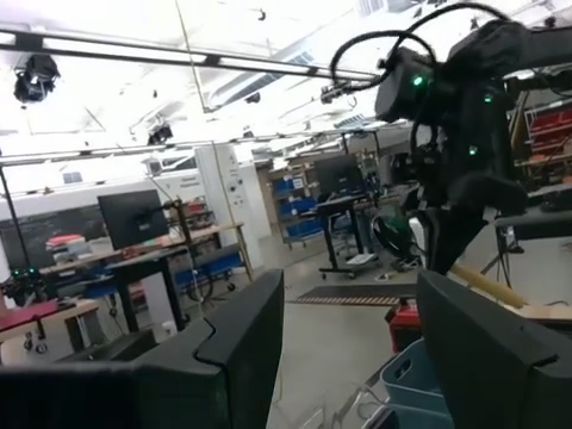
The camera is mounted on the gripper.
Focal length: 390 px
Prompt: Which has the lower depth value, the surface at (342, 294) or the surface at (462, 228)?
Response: the surface at (462, 228)

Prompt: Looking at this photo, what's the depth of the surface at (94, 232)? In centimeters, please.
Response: roughly 513 cm

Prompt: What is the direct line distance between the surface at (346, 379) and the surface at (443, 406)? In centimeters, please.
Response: roughly 209 cm

